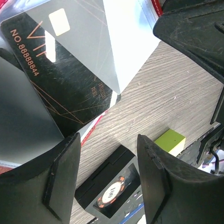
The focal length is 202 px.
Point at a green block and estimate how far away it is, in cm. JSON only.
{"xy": [170, 140], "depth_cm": 25.7}
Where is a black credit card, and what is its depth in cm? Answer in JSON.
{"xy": [62, 79], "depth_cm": 11.8}
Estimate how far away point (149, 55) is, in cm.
17.4
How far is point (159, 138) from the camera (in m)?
0.26
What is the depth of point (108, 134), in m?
0.19
